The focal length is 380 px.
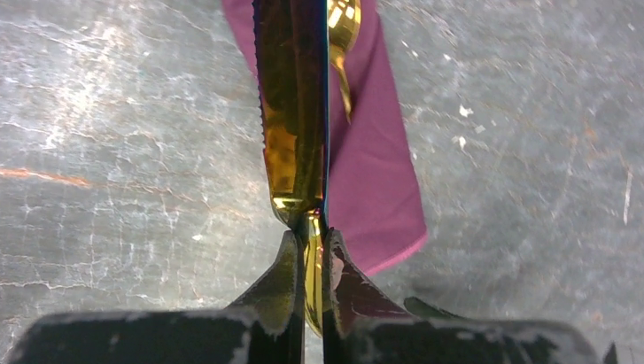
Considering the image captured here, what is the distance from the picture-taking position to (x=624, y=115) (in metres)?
0.346

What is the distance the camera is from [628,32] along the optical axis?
31.3 cm

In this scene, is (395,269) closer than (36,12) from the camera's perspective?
No

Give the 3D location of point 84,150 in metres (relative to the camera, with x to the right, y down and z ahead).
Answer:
(-0.151, -0.020, 0.241)

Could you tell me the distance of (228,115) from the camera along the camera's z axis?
25.6cm

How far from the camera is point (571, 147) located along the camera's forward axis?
345 millimetres

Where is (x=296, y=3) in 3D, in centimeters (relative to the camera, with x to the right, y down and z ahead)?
(-0.7, -4.7, 10.3)

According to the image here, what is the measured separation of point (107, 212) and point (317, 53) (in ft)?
0.715

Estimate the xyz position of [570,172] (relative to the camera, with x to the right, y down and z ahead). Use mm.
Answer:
(233, -9, 356)

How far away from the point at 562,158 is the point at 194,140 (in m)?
0.317

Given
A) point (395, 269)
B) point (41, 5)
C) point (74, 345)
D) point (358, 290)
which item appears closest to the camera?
point (74, 345)

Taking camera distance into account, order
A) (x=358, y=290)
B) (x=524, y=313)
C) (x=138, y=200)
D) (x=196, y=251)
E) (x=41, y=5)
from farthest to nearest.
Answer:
1. (x=524, y=313)
2. (x=196, y=251)
3. (x=138, y=200)
4. (x=41, y=5)
5. (x=358, y=290)

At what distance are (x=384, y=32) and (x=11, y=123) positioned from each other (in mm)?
239

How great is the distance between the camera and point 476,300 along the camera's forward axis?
391 mm

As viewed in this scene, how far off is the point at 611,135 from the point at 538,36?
5.38 inches

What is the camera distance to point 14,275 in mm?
260

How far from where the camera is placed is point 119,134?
243mm

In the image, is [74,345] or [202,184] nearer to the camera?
[74,345]

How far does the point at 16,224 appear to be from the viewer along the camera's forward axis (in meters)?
0.247

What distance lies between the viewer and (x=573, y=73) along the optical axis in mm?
315

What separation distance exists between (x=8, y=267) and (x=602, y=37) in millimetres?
476

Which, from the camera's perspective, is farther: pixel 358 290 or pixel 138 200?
pixel 138 200

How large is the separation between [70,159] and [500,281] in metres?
0.393
